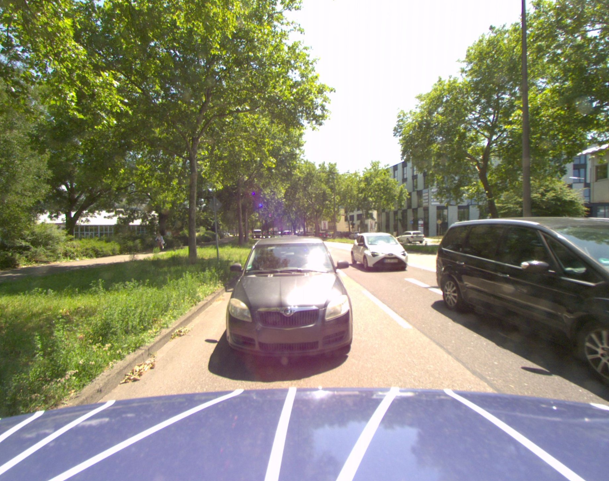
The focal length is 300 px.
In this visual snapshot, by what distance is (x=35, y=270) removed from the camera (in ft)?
42.9

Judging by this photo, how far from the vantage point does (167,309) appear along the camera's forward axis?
524cm

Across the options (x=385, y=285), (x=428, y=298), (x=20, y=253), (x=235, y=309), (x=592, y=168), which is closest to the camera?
(x=235, y=309)

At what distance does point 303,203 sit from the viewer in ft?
213

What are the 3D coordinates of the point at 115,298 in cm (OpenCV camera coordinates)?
(-440, 135, 689)

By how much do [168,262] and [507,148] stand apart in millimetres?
26234

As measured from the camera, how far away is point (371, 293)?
26.7 feet

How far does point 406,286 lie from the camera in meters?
9.04

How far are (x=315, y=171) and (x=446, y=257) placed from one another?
48.4m

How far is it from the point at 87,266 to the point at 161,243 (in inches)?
387

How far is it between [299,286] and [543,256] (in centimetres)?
406

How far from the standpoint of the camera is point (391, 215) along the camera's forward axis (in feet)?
258

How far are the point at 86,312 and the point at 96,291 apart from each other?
137 centimetres

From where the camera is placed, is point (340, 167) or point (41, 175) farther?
point (340, 167)

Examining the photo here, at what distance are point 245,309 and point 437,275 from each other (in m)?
4.23

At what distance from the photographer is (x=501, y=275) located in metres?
4.20

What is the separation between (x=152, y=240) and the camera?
26.6m

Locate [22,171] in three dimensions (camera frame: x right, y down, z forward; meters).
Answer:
(-12.39, -3.04, 12.81)

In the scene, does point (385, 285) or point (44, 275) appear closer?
point (385, 285)

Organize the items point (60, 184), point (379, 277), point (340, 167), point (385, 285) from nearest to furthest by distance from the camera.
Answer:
point (385, 285), point (379, 277), point (60, 184), point (340, 167)

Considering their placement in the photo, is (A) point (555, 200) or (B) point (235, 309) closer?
(B) point (235, 309)

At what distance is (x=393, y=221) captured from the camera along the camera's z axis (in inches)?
3057

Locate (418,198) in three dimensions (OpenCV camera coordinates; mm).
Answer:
(25193, -9404, 67882)
